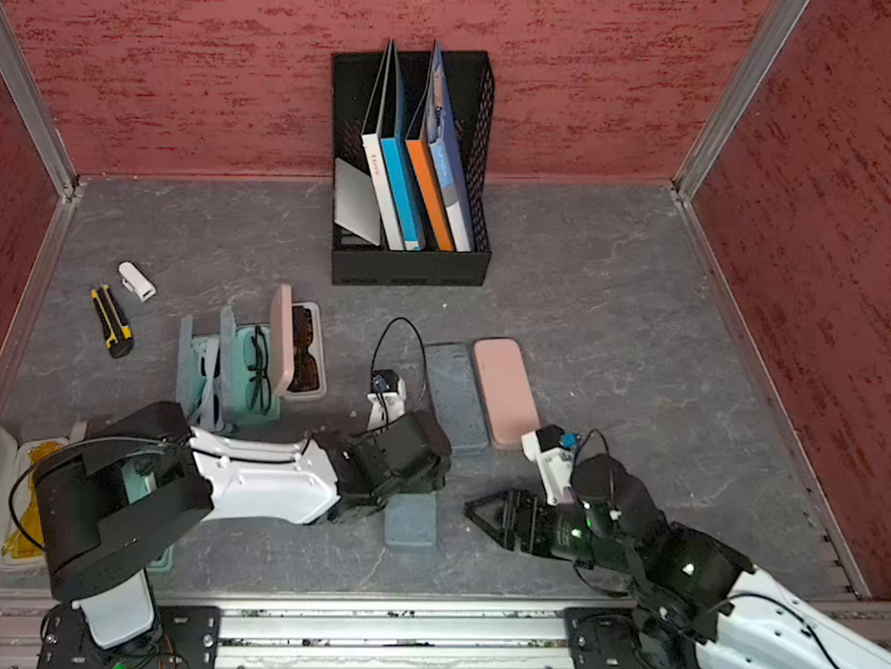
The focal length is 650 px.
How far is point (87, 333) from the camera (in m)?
1.019
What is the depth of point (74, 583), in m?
0.443
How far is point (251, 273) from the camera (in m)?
1.099
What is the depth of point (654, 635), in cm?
65.8
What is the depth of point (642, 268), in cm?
111.3
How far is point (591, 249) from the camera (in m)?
1.144
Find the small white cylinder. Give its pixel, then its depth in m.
(132, 279), 1.052 m
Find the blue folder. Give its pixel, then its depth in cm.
(457, 203), 94.6 cm
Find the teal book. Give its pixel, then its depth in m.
(411, 208), 0.963 m
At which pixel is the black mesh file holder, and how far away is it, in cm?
(352, 264), 104.1 cm
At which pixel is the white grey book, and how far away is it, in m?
(392, 231), 1.000 m
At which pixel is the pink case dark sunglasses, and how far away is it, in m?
(297, 346), 0.992 m
